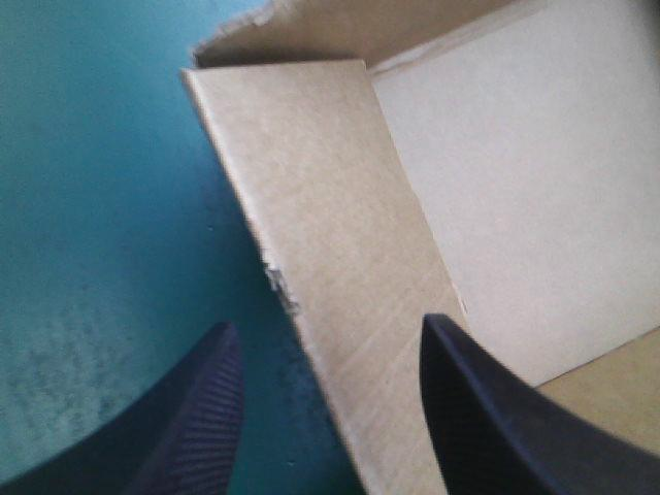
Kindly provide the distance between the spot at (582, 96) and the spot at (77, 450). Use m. 0.273
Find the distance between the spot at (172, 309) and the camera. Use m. 0.253
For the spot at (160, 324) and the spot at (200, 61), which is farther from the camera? spot at (160, 324)
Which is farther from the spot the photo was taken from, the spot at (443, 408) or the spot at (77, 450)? spot at (443, 408)
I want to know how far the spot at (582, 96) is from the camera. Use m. 0.265
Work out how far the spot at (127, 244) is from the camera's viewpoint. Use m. 0.250
